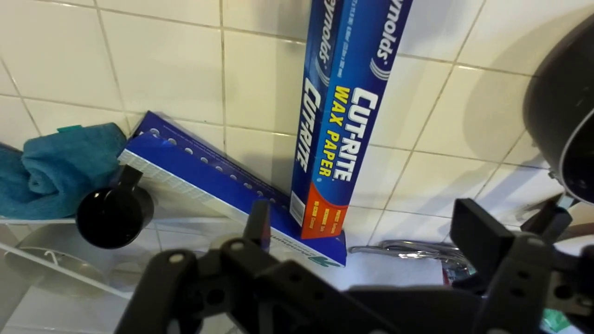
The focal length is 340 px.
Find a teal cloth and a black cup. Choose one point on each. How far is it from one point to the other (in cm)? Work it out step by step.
Teal cloth: pixel (61, 172), depth: about 42.0 cm
Black cup: pixel (115, 215), depth: about 44.5 cm
Gap in the image plane: about 7.8 cm
Depth gap = 44.5 - 42.0 = 2.5 cm
Straight-line distance = sqrt(gap in the image plane^2 + depth gap^2) = sqrt(7.8^2 + 2.5^2) = 8.2 cm
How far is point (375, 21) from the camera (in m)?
0.242
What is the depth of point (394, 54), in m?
0.263
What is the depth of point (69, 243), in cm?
47.9
